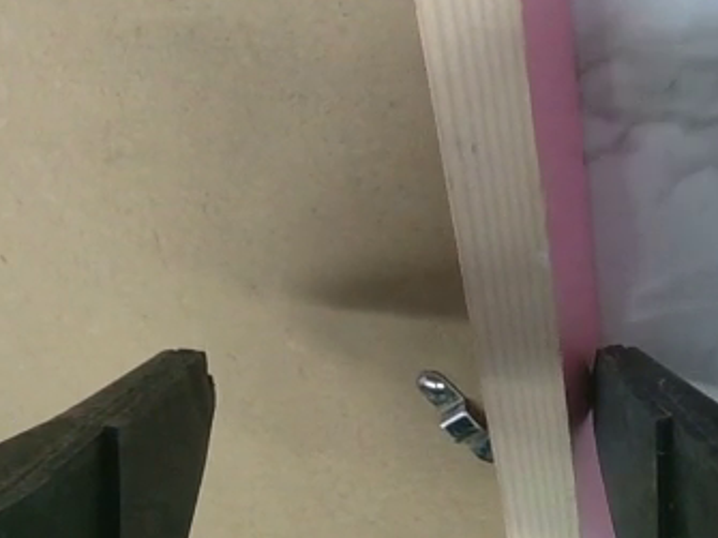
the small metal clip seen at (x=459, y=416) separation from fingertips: 1 inch
